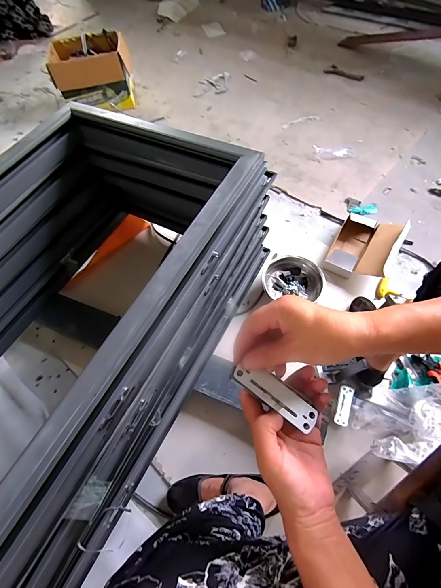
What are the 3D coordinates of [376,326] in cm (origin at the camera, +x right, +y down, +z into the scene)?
(14.0, 2.9, 26.2)

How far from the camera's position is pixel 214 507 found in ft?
1.38

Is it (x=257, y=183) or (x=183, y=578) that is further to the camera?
(x=257, y=183)

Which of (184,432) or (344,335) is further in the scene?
(184,432)

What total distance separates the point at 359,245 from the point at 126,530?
39.92 inches

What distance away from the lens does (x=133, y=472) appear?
0.64 m

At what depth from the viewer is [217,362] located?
0.76 metres

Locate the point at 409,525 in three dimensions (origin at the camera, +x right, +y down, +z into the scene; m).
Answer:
(0.228, 0.279, 0.353)

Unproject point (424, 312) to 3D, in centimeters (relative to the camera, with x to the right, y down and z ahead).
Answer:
(18.5, 1.7, 26.5)

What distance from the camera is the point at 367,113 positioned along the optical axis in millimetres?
1406

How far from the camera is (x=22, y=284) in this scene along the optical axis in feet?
2.60

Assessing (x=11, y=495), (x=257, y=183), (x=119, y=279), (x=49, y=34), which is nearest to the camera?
(x=11, y=495)

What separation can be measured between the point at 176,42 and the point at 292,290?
6.290 ft

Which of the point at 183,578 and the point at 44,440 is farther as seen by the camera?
the point at 44,440

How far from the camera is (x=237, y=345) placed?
0.31 metres

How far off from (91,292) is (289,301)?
83.2cm

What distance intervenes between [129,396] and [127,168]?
621mm

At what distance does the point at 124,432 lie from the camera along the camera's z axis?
471 mm

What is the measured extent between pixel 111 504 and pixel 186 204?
730 mm

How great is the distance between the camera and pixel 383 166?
1.20m

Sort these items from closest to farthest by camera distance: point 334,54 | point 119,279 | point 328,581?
point 328,581 < point 119,279 < point 334,54

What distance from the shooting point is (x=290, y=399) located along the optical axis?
0.30m

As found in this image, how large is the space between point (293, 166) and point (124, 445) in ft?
3.89
